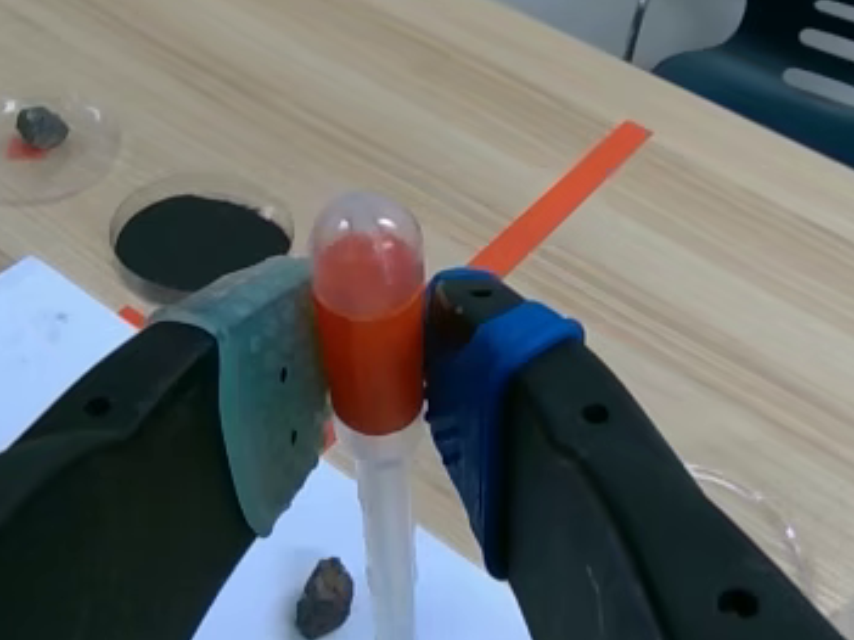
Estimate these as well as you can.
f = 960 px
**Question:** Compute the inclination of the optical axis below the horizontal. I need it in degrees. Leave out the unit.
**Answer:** 47

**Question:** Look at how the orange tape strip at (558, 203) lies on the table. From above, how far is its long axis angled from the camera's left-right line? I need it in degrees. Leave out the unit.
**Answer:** 54

